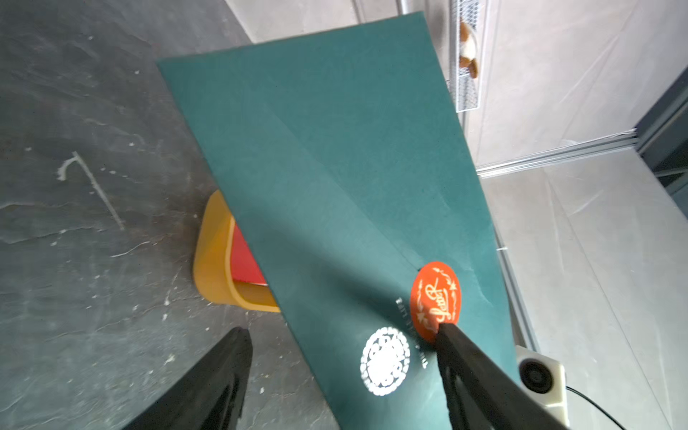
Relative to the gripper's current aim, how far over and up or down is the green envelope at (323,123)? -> 0.7 centimetres to the left, then 7.3 centimetres up
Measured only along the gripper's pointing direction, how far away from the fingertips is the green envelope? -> 3.1 centimetres
